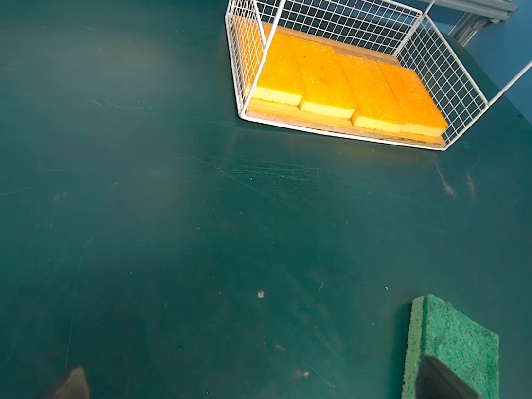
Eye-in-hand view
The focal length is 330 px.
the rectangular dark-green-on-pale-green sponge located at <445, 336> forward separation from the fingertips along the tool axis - 0.120 metres
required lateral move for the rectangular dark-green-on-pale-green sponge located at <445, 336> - right
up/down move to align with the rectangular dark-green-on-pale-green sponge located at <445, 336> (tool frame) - 0.146 metres down
